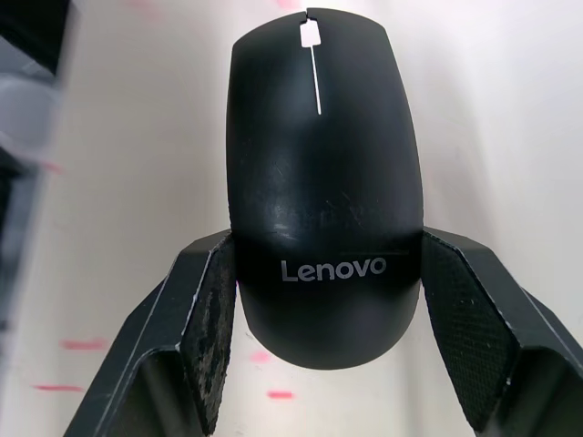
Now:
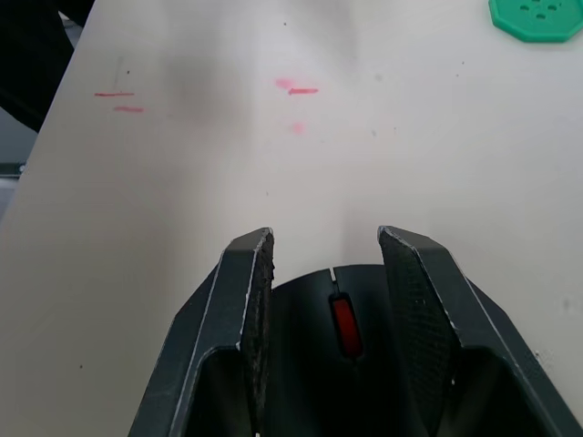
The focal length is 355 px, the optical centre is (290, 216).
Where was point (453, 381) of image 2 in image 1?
on the gripper
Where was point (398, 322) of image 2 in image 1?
on the gripper
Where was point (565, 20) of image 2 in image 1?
out of view
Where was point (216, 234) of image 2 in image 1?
[219, 93]
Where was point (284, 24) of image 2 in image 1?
out of view
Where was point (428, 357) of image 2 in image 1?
on the gripper
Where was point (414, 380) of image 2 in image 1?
on the gripper
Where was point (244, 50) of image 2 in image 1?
out of view
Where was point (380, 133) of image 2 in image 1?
hidden
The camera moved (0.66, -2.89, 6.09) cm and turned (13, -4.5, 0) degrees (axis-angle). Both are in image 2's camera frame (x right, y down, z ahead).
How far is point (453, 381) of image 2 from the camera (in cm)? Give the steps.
Match in image 1: it moves with the camera, so can't triangulate
Depth by eye ≈ 5.8 cm
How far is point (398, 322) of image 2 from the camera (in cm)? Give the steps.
Match in image 1: it moves with the camera, so can't triangulate
Depth by eye ≈ 8.3 cm
